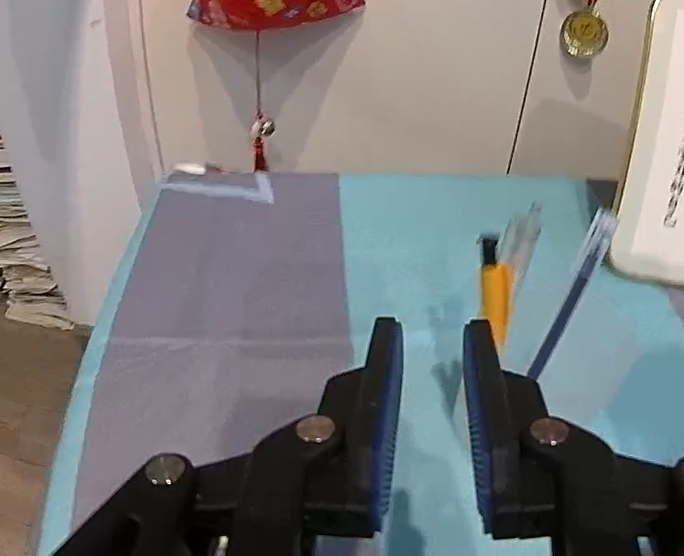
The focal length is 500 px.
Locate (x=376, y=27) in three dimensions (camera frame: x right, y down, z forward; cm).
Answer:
(3.3, -30.3, 54.8)

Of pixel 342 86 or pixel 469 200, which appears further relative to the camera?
pixel 342 86

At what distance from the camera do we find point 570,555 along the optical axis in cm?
5.1

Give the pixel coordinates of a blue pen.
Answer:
(569, 300)

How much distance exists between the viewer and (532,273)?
1.195 ft

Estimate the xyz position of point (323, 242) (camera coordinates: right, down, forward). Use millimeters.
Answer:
(-14, -28, 390)

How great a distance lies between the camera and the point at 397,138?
0.658 m

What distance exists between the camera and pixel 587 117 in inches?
24.33

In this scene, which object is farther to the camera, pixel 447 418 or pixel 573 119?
pixel 573 119

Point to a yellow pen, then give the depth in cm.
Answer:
[494, 289], 20.5 cm

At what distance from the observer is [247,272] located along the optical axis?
0.364 metres

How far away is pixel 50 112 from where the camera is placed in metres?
0.569

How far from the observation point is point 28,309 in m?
0.957

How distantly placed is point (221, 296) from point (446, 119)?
1.414 feet

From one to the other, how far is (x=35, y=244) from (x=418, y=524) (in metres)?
0.906

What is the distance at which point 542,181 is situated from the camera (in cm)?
45.6

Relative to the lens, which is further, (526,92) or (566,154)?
(566,154)

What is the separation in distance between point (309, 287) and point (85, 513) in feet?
0.714

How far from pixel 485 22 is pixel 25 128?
0.654 metres
